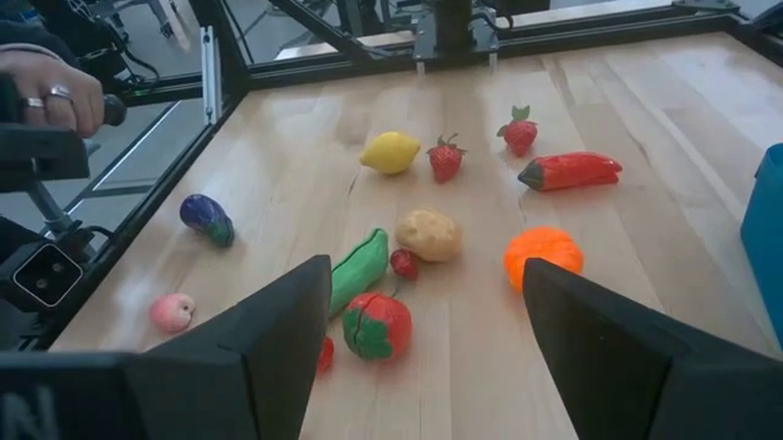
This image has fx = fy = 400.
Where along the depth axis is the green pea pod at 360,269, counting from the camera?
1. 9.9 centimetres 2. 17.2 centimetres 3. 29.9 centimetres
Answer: 3. 29.9 centimetres
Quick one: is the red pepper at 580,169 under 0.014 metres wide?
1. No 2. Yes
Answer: 1. No
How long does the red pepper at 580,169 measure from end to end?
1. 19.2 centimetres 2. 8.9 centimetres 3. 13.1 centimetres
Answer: 2. 8.9 centimetres
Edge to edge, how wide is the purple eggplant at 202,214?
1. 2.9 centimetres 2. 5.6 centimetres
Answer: 1. 2.9 centimetres
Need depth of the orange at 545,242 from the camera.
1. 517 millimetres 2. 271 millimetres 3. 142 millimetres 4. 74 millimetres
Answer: 2. 271 millimetres
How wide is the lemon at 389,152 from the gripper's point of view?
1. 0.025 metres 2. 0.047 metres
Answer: 2. 0.047 metres
